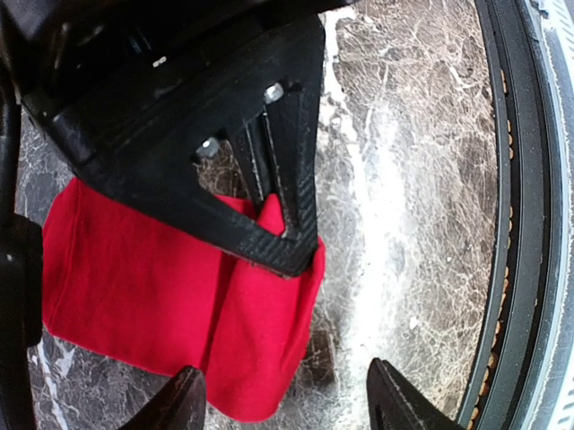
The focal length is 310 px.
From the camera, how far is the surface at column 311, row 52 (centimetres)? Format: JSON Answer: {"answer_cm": 6.9}
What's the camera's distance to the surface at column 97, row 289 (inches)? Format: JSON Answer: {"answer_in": 4.6}
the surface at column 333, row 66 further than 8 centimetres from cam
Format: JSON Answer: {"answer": true}
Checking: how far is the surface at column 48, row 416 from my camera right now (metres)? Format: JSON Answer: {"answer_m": 0.112}
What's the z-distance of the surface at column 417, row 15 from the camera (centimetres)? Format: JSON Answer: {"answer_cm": 14.3}
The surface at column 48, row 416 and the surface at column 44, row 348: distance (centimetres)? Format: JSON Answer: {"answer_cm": 4.3}
